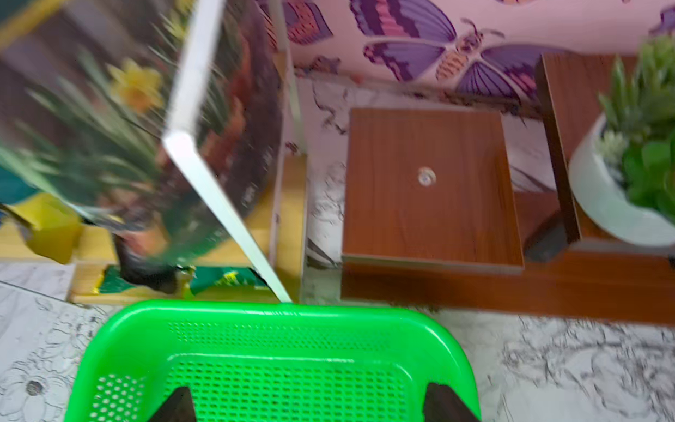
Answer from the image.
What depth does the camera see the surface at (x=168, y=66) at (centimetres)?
The surface at (x=168, y=66) appears at a camera distance of 16.4 centimetres.

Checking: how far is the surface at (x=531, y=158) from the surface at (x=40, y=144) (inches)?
Measured point to point, the surface at (x=531, y=158) and the surface at (x=40, y=144) are 22.3 inches apart.

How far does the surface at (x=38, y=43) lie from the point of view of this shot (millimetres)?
The camera is separated from the surface at (x=38, y=43) by 118 millimetres.

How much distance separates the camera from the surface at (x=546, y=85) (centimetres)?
The camera is separated from the surface at (x=546, y=85) by 29.9 centimetres.

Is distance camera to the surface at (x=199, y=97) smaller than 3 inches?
No.

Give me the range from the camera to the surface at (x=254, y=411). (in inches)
The estimated depth of the surface at (x=254, y=411) from the camera is 16.3 inches.

